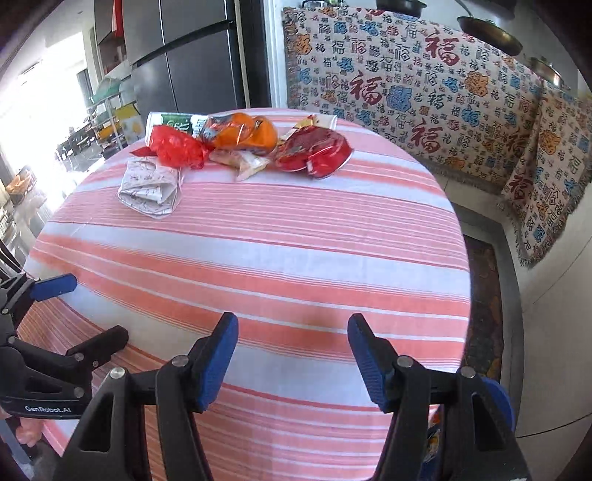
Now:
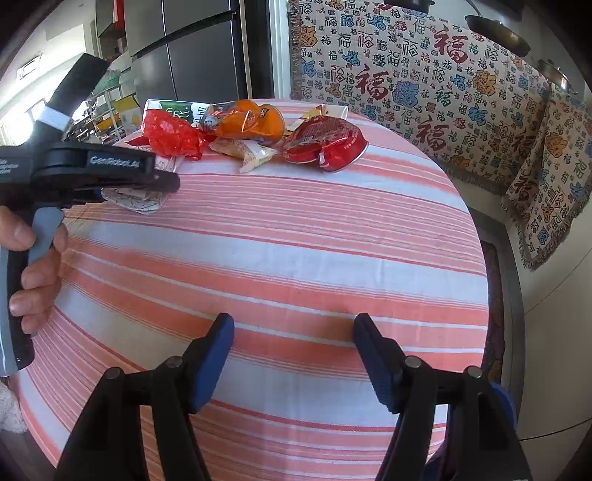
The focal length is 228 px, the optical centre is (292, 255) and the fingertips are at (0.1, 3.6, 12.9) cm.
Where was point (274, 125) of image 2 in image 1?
[267, 136]
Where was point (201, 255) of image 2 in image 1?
[202, 255]
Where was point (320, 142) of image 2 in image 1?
[308, 152]
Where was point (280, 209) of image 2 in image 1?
[272, 214]
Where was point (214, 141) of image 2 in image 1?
[212, 152]
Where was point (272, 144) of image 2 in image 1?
[266, 153]
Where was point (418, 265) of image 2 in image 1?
[398, 261]
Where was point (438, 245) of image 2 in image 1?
[419, 243]
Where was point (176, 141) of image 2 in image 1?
[183, 154]
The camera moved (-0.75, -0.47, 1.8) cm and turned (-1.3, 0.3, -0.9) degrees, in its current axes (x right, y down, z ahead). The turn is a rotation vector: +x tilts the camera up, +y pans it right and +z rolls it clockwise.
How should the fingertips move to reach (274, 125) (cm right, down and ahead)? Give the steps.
In image 1: (267, 136)
Lens distortion: too large to triangulate
Estimated depth ≈ 19.6 cm
Right of the camera ≈ -1.7 cm
Down from the camera ≈ -12.6 cm
From the fingertips = (right, down, depth) - fingertips = (-1.7, -12.6, 19.6) - (0.1, 3.6, 12.9) = (-1.8, -16.2, 6.7) cm
Between the fingers? no
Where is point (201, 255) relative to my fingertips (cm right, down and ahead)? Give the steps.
In image 1: (202, 255)
Lens distortion: small
With the camera's turn undone = (202, 255) rotated by (1.3, -0.3, 0.9) degrees = (201, 248)
Disparity in y = 248 - 255 = -7 px, too small to triangulate
Estimated depth ≈ 14.2 cm
Right of the camera ≈ -6.0 cm
Down from the camera ≈ 0.1 cm
From the fingertips = (right, down, depth) - fingertips = (-6.0, 0.1, 14.2) - (0.1, 3.6, 12.9) = (-6.1, -3.5, 1.3) cm
Between the fingers? no
